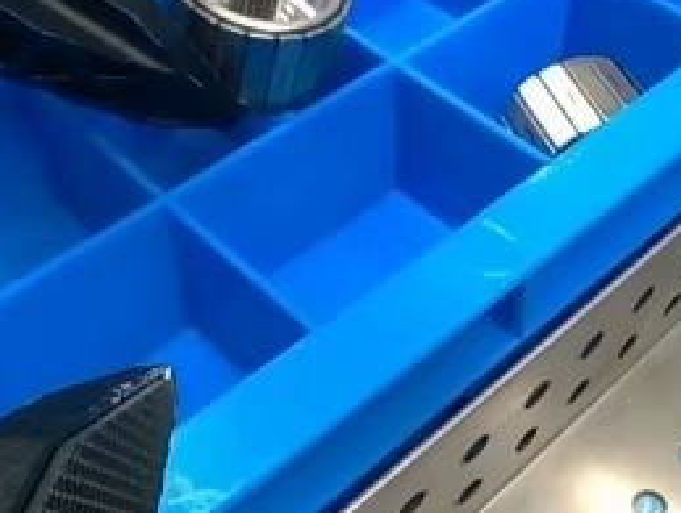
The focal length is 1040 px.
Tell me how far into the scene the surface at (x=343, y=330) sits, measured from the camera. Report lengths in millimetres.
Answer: I'd say 152 mm.
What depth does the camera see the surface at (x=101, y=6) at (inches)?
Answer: Roughly 7.3 in.
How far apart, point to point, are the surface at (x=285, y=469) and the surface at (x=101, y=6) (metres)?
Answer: It comes to 0.092 m.
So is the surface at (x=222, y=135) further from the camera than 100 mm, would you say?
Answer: yes
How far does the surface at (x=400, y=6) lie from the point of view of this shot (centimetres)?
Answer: Estimated at 28.8 cm.
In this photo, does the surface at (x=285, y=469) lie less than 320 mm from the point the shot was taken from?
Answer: yes
